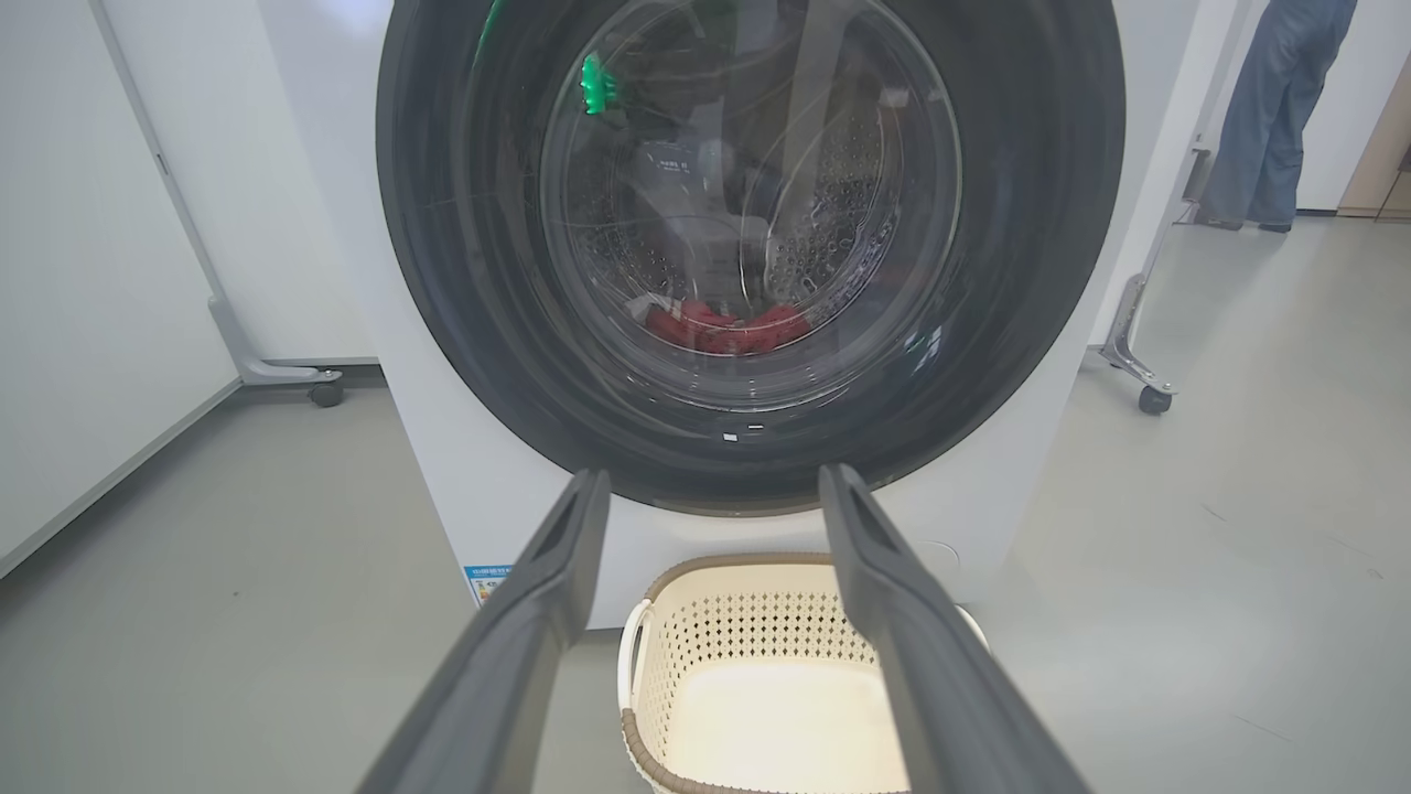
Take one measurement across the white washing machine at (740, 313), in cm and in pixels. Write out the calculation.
True size ≈ 55.0 cm
Endpoints: (366, 313), (1094, 313)
Size in pixels = 1094 − 366 = 728 px
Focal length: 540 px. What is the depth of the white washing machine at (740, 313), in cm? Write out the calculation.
Distance = focal length × true size ÷ size in pixels = 540 × 55.0 ÷ 728 = 40.8 cm
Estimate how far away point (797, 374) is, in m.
0.448
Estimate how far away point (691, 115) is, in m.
0.387
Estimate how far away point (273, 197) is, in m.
0.843
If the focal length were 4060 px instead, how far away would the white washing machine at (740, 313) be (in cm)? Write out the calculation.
Distance = focal length × true size ÷ size in pixels = 4060 × 55.0 ÷ 728 = 306.7 cm
